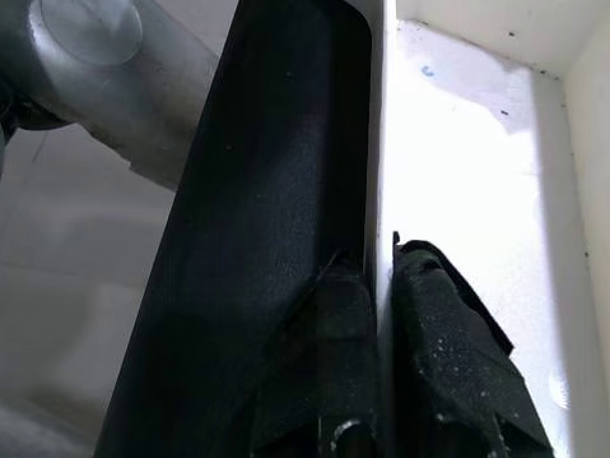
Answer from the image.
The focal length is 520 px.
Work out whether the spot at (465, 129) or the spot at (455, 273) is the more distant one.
The spot at (465, 129) is farther.
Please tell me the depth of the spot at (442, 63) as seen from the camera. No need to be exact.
It's 0.19 m away.
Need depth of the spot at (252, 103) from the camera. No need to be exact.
About 0.17 m from the camera.
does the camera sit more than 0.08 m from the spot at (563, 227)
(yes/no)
yes
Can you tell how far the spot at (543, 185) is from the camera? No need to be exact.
It's roughly 0.17 m from the lens.
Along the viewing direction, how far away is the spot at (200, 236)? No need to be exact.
Estimated at 0.15 m.
